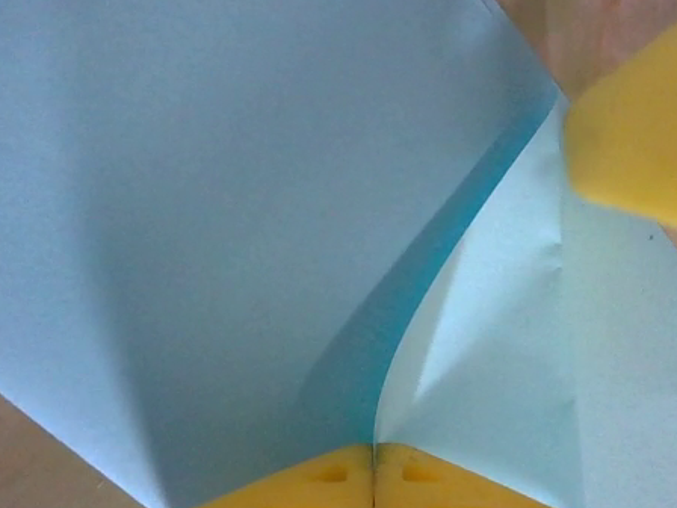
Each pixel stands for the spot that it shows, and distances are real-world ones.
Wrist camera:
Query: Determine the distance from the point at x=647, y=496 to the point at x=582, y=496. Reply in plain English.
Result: I'd say 1.8 centimetres.
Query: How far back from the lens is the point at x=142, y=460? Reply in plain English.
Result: Approximately 8.4 centimetres.
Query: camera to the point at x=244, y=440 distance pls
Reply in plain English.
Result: Around 8.9 centimetres.
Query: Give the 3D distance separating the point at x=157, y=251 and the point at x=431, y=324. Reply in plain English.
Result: 4.5 centimetres
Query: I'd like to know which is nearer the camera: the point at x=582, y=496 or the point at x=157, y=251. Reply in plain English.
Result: Should be the point at x=157, y=251.
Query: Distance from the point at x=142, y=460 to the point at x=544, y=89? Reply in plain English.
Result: roughly 9.2 centimetres
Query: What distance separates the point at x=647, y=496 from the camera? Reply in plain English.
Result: 11.7 centimetres or so.
